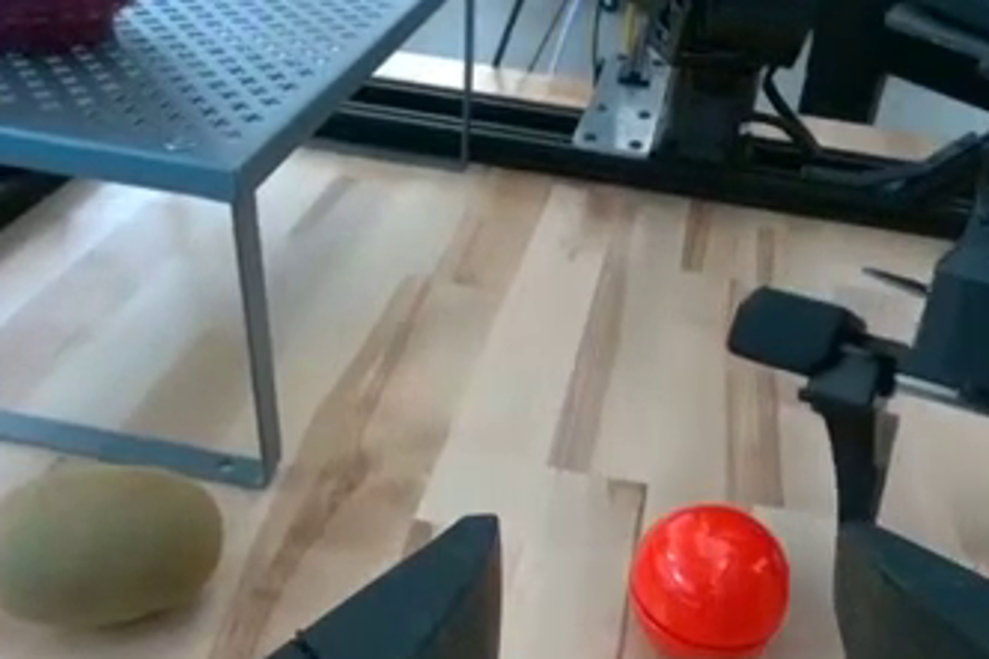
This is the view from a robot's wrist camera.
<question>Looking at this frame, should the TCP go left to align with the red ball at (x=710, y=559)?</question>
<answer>no</answer>
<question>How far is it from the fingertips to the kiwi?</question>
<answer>24.6 cm</answer>
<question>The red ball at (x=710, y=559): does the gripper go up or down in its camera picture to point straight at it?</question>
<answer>down</answer>
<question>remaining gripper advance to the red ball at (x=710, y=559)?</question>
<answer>18.4 cm</answer>
